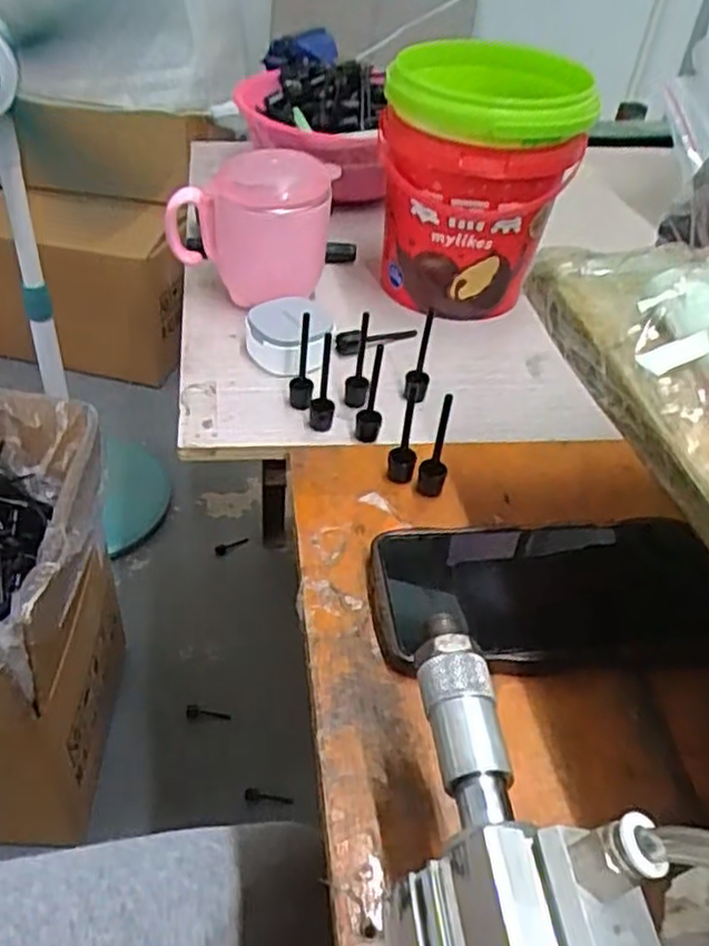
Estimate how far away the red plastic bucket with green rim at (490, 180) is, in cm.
54.7
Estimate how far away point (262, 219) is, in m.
0.516
